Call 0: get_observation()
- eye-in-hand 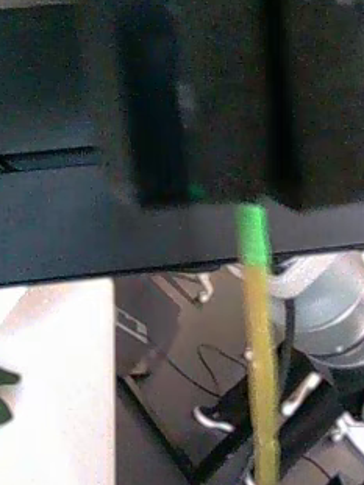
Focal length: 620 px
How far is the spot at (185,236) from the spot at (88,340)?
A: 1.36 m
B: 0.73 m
B: 0.73 m

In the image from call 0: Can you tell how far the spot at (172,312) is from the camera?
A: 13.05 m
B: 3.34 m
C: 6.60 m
B: 3.34 m

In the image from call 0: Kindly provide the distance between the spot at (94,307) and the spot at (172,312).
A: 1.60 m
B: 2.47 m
B: 2.47 m

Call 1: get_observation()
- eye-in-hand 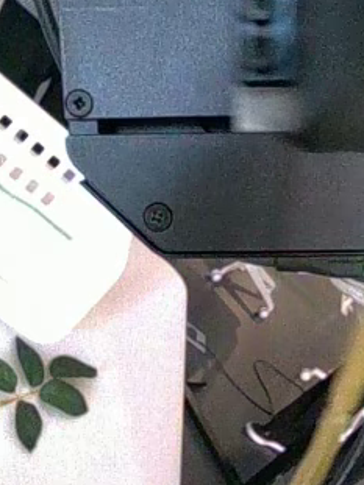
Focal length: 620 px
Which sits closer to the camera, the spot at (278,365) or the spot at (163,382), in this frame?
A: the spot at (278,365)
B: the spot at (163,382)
B: the spot at (163,382)

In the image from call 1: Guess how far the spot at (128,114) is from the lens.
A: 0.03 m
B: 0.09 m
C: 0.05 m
B: 0.09 m

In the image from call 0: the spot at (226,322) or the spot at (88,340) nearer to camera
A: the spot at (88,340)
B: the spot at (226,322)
A: the spot at (88,340)

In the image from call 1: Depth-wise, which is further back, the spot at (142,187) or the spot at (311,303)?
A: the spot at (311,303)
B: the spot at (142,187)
A: the spot at (311,303)

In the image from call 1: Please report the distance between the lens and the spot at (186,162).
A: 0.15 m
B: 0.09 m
B: 0.09 m

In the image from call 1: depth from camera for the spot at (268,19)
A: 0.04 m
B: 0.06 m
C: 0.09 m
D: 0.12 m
C: 0.09 m

